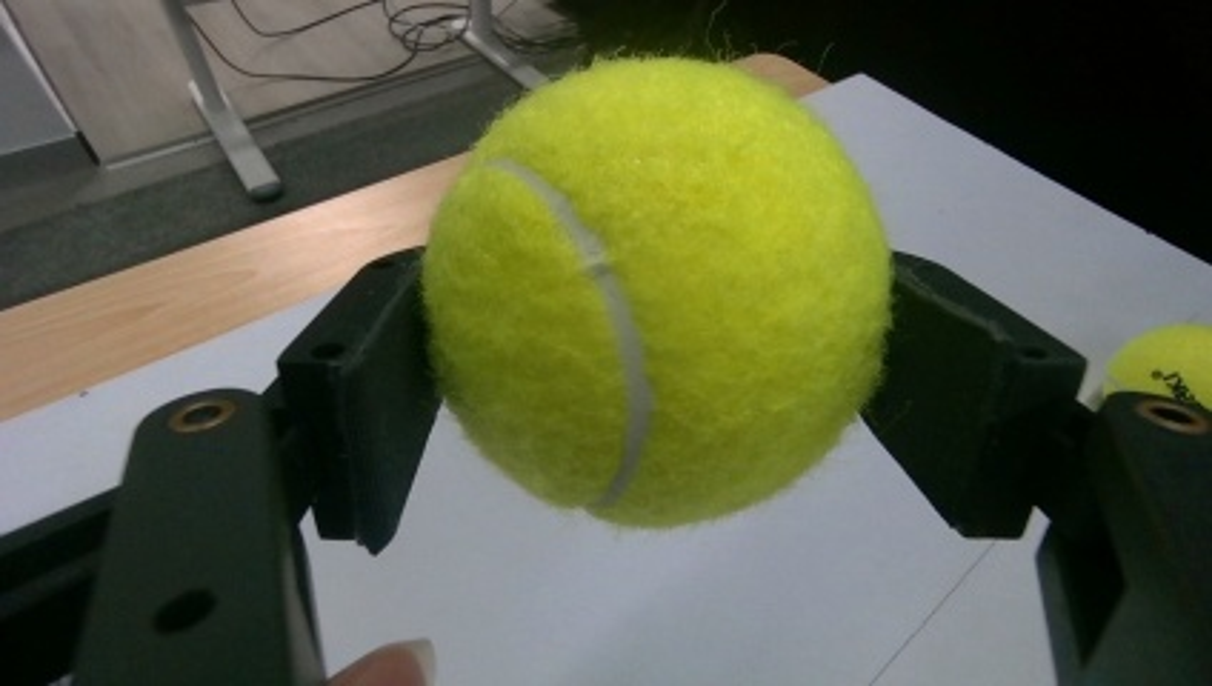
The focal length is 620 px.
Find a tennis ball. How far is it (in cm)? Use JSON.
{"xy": [658, 278], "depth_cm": 7.6}
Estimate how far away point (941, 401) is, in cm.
8.7
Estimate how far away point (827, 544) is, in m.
0.265
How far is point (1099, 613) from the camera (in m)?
0.067
